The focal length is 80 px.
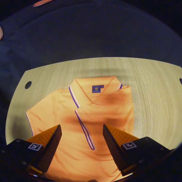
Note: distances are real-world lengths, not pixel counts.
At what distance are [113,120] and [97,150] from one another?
0.365ft

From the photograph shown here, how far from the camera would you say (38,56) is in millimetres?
319

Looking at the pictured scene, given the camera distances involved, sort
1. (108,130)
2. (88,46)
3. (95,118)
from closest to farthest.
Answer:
(108,130) → (95,118) → (88,46)

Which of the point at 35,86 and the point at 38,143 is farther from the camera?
the point at 35,86

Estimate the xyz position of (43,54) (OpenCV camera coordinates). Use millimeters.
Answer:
(-229, -211, 316)

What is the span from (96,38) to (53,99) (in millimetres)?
311

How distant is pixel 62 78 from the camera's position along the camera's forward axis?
1.075 ft

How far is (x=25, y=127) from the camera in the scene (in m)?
0.229

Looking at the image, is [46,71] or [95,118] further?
[46,71]

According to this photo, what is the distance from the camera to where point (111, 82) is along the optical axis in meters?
0.270

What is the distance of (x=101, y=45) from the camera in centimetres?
28.5

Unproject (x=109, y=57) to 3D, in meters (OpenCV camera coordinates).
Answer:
(0.094, -0.180, 0.354)

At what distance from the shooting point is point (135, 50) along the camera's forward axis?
285 mm

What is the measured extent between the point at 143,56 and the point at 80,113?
1.347ft

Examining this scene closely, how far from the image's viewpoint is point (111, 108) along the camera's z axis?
0.229 m

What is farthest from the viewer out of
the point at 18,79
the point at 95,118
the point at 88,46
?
the point at 18,79

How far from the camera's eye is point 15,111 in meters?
0.276

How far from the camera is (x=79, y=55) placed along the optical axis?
0.344 m

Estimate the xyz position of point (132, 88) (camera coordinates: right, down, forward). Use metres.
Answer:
(0.147, -0.010, 0.259)

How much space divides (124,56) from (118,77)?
15.2 cm

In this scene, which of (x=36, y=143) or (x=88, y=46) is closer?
(x=36, y=143)

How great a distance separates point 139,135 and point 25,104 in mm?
479

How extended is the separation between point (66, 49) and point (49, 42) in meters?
0.087
